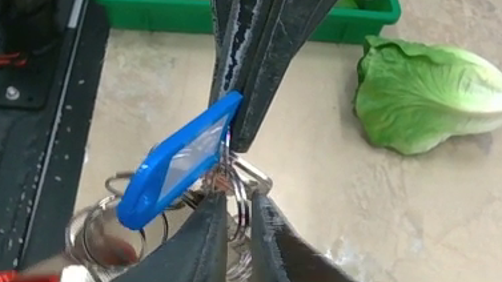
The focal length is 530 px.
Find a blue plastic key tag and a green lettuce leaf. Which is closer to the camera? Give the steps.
Blue plastic key tag: pixel (179, 161), depth ≈ 11.4 cm
Green lettuce leaf: pixel (424, 95), depth ≈ 55.2 cm
Comparison: 11.4 < 55.2
Closer to the camera: blue plastic key tag
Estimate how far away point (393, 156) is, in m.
0.593
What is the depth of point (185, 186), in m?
0.126
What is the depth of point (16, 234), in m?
0.492
